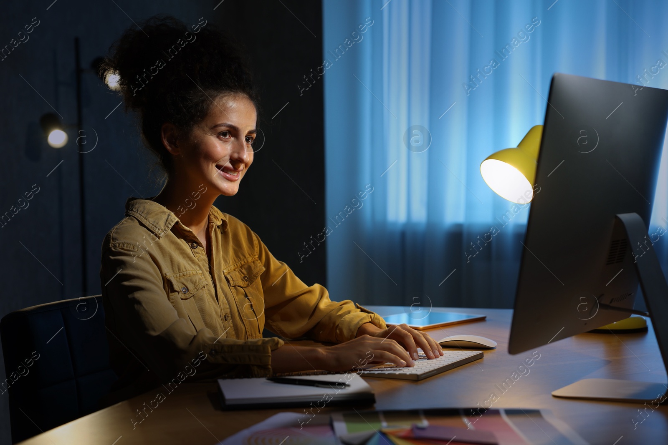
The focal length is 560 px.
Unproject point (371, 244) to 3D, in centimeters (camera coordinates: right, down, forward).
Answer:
(21, 12, 311)

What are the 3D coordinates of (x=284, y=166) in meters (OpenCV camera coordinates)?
(-0.30, -0.35, 3.44)

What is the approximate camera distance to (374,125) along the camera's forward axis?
10.0 ft

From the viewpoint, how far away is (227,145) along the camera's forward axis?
4.27 ft

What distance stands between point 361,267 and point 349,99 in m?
0.95

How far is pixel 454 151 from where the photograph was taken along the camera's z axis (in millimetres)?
2857

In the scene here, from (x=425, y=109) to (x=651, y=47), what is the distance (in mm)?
1049

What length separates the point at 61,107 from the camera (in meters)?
2.27

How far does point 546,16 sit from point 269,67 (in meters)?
1.62

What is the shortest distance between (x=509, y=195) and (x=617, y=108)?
76 centimetres

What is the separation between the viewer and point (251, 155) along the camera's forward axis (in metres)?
1.36

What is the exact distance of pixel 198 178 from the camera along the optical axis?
129cm

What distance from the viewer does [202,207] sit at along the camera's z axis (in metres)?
1.31

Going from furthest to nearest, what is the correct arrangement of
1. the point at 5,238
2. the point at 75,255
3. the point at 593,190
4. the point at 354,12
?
the point at 354,12, the point at 75,255, the point at 5,238, the point at 593,190

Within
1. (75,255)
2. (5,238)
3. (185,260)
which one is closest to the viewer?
(185,260)

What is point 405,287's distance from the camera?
3051 mm

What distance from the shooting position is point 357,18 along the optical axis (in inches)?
122

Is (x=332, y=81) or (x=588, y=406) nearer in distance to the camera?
(x=588, y=406)

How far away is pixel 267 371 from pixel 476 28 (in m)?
2.40

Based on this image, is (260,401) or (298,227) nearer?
(260,401)

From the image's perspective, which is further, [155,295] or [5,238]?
[5,238]

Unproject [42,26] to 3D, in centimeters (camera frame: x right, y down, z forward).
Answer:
(-115, -77, 219)

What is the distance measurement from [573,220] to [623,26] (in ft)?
7.33
